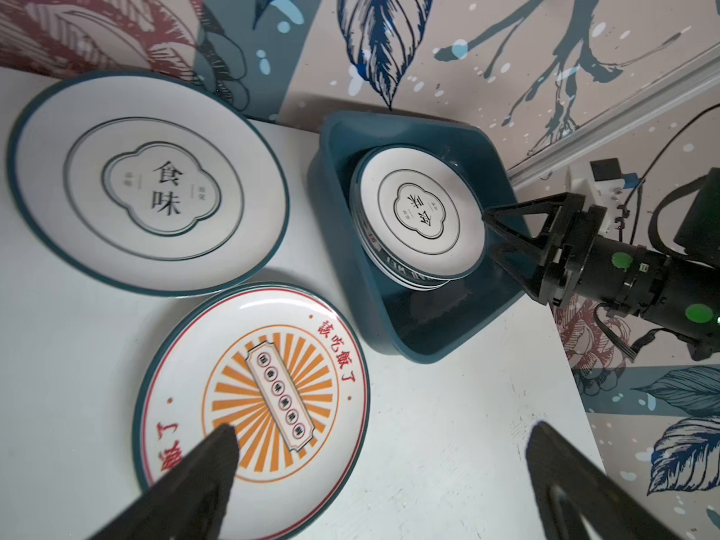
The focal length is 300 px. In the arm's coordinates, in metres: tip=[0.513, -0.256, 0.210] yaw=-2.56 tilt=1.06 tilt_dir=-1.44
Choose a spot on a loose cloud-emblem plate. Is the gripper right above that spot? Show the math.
Loose cloud-emblem plate: at (147, 183)
Where the gripper would land: (224, 426)
Gap right in the picture: about -0.091 m
Gap up in the picture: about 0.164 m
Picture right, in the arm's axes = (cos(yaw), sin(yaw)) = (cos(-2.56), sin(-2.56)) = (-0.836, -0.549)
Picture up, in the arm's axes = (-sin(yaw), cos(yaw)) = (0.549, -0.836)
Move = gap right * picture right + gap up * picture up = -0.091 * (-0.836, -0.549) + 0.164 * (0.549, -0.836) = (0.166, -0.087) m
Goal = tip + move = (0.513, -0.256) + (0.166, -0.087) = (0.679, -0.343) m
Distance to move = sqrt(0.166^2 + (-0.087)^2) = 0.187 m
Lined up (within 0.02 m)? 0.187 >= 0.02, so no
